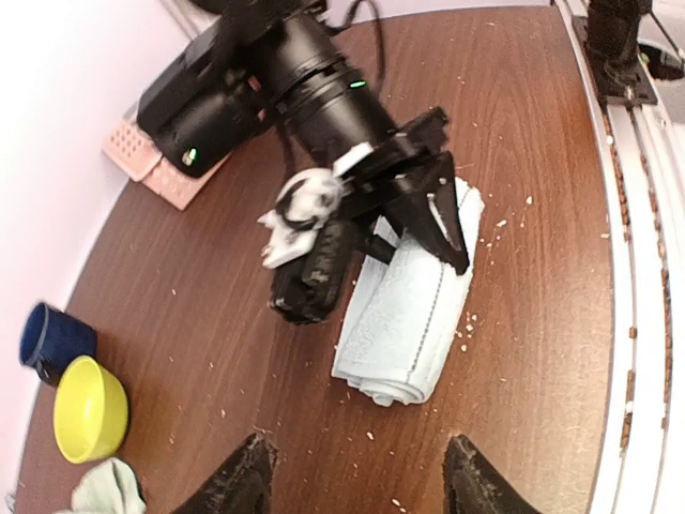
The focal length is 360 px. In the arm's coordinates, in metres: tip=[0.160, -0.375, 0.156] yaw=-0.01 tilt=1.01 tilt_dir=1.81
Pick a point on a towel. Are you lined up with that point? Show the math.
Towel: pixel (405, 305)
Where the gripper would land, going straight down: (438, 456)
Error right in the image ≈ -0.003 m
Error up in the image ≈ 0.085 m
Image right, in the arm's axes = (cos(yaw), sin(yaw)) = (cos(-0.01), sin(-0.01)) = (1.000, -0.010)
Image up, in the arm's axes = (-sin(yaw), cos(yaw)) = (0.010, 1.000)
Move = error right × image right + error up × image up = -0.003 × (1.000, -0.010) + 0.085 × (0.010, 1.000) = (-0.002, 0.085) m
Target = tip + move = (0.160, -0.375) + (-0.002, 0.085) = (0.158, -0.290) m
Distance to move = √((-0.002)² + 0.085²) = 0.085 m
Lined up (within 0.02 m)? 0.085 ≥ 0.02, so no
